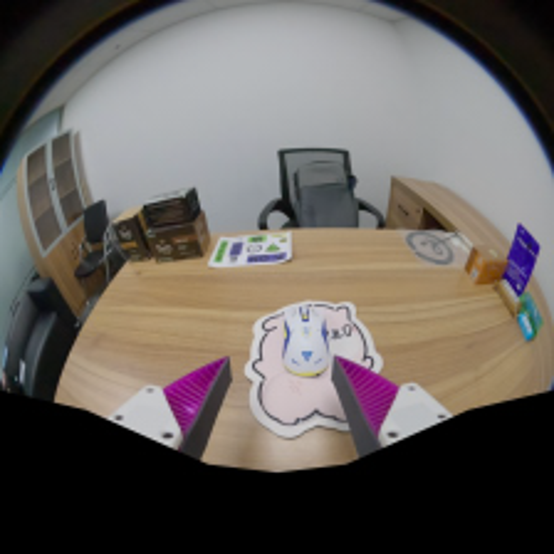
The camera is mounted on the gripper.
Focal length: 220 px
real distance pixel x=352, y=327 to pixel x=441, y=278 (centimetres) ... 28.2
farther item, pixel x=293, y=147 vs pixel x=137, y=379 ... pixel x=293, y=147
camera range to pixel x=236, y=347 (centimetres) ... 32.6
pixel x=295, y=293 distance from lens (centimetres) ... 41.0
camera range to pixel x=325, y=340 (centimetres) ... 28.2
